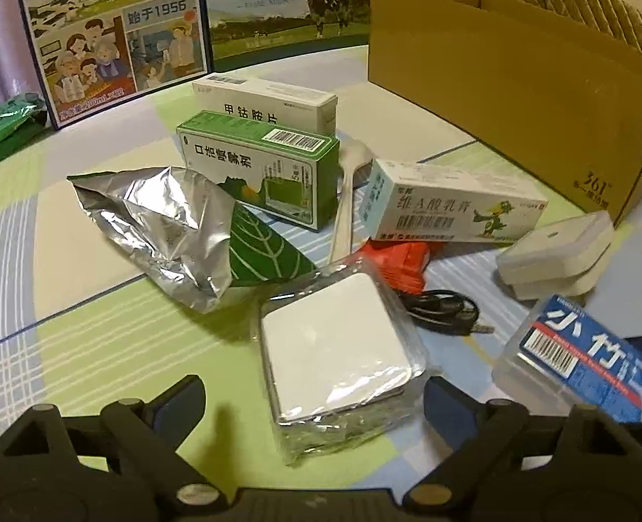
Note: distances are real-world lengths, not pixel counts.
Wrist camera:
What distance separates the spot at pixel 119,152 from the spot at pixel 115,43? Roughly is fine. ~166 millimetres
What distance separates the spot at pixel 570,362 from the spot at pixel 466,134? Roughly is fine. ~281 millimetres
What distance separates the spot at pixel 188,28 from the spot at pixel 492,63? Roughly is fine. ~362 millimetres
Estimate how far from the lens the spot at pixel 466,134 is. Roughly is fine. ~370 millimetres
